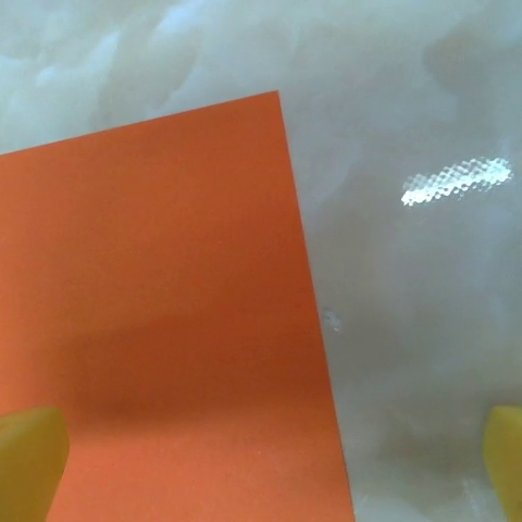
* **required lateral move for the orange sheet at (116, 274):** left
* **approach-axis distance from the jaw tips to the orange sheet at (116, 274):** 0.016 metres
